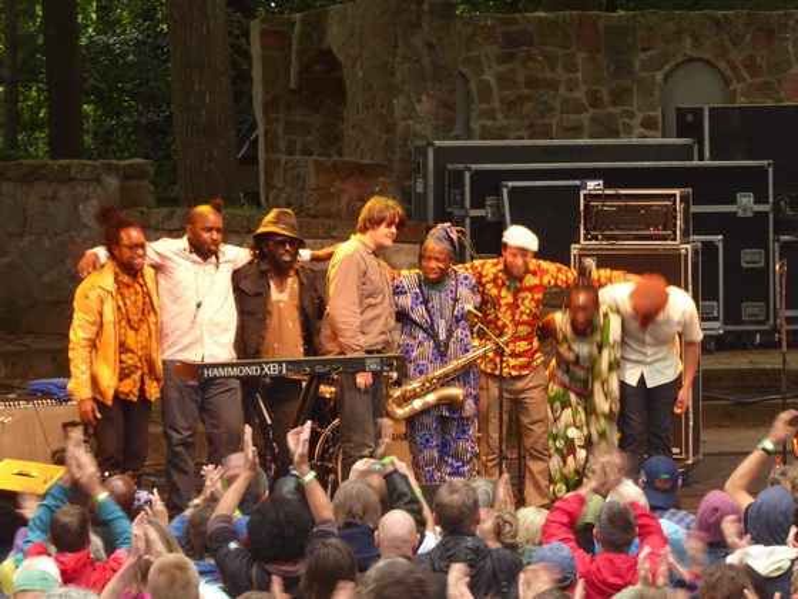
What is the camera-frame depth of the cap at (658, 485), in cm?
2950.0
